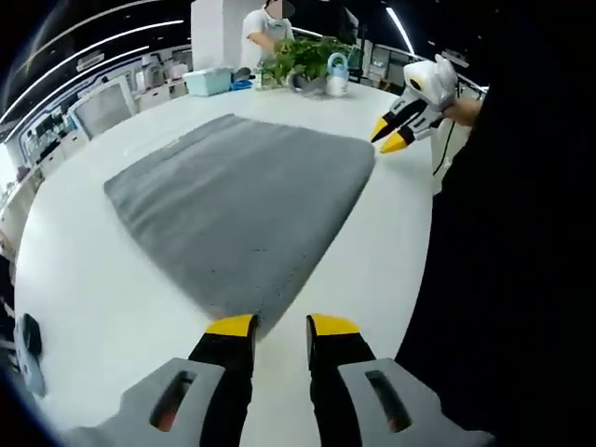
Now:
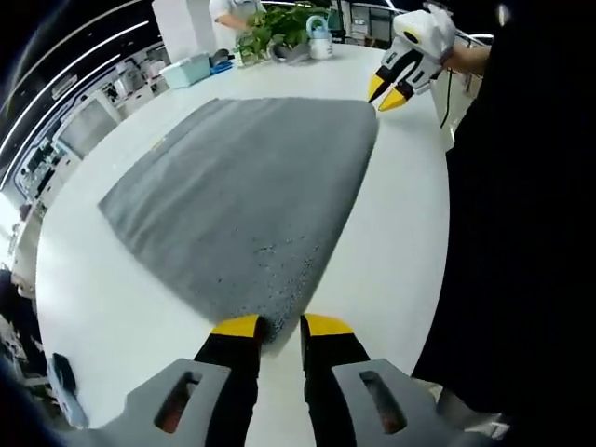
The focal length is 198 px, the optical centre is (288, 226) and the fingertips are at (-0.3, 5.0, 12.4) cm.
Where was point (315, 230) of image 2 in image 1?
[305, 241]
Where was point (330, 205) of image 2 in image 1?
[322, 224]
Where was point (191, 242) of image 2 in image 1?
[191, 235]
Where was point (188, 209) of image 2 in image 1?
[192, 207]
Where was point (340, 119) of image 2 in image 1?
[342, 155]
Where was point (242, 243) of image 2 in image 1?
[237, 243]
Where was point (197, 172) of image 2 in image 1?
[205, 177]
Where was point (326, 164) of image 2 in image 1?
[323, 190]
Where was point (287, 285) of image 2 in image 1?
[274, 283]
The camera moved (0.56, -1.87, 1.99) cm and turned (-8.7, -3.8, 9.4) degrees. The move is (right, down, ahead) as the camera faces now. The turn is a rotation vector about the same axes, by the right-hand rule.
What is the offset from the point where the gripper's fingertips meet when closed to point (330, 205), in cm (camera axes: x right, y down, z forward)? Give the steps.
In image 1: (322, 224)
Lens distortion: small
With the camera's turn undone = (322, 224) rotated by (8.7, 3.8, -9.4) degrees = (333, 187)
Shift in y = 187 - 205 = -18 px
Pixels from centre = 187 - 226 = -39 px
Depth = (focal length · move down - pixels from centre · move ahead) / shift = (198 · (-1.87) - (-39) · 1.99) / (-18) = (-370.26 - (-77.61)) / (-18) = -292.65 / (-18) = 16.3 cm
Right of the camera = (x - centre x) · depth / focal length = (330 - 288) · 16.3 / 198 = 3.5 cm
Down from the camera = (y - centre y) · depth / focal length = (205 - 226) · 16.3 / 198 = -1.7 cm
Offset = (right, down, depth) - fingertips = (3.5, -1.7, 16.3) - (-0.3, 5.0, 12.4) = (3.8, -6.7, 3.9) cm
If I closed now, would that point be between the fingertips? no
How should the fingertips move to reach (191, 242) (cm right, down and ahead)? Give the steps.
In image 1: (191, 235)
Lens distortion: small
With the camera's turn undone = (191, 235) rotated by (8.7, 3.8, -9.4) degrees = (207, 219)
Shift in y = 219 - 242 = -23 px
Pixels from centre = 219 - 226 = -7 px
Depth = (focal length · move down - pixels from centre · move ahead) / shift = (198 · (-1.87) - (-7) · 1.99) / (-23) = (-370.26 - (-13.93)) / (-23) = -356.33 / (-23) = 15.5 cm
Right of the camera ≈ -8.4 cm
Down from the camera ≈ 1.4 cm
Offset = (right, down, depth) - fingertips = (-8.4, 1.4, 15.5) - (-0.3, 5.0, 12.4) = (-8.1, -3.6, 3.1) cm
If I closed now, would that point be between the fingertips? no
